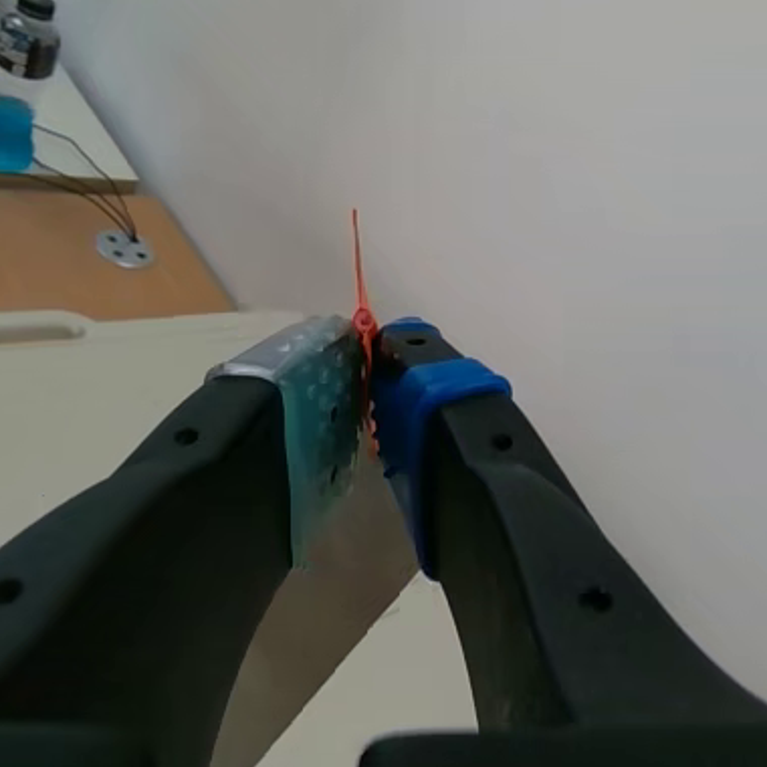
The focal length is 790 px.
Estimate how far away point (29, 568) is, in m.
0.07
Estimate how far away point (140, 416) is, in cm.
53.0
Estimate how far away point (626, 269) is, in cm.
65.5
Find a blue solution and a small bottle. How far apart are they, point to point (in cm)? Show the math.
Blue solution: at (3, 138), depth ≈ 97.6 cm
Small bottle: at (25, 47), depth ≈ 90.1 cm
Gap in the image plane ≈ 11.0 cm
Depth gap = 97.6 − 90.1 = 7.5 cm
Total distance = √(gap in the image plane² + depth gap²) = √(11.0² + 7.5²) = 13.3 cm
